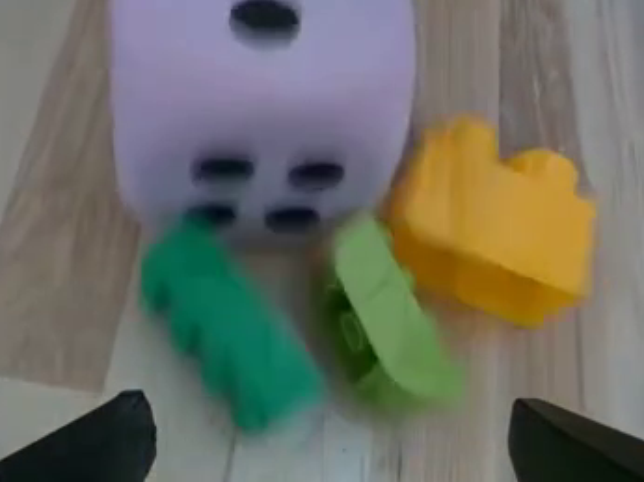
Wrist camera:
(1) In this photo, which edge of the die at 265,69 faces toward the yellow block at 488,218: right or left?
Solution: right
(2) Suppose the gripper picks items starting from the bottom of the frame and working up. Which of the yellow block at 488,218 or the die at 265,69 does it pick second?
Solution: the die
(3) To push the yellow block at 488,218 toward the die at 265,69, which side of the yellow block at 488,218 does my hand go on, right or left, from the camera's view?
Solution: right
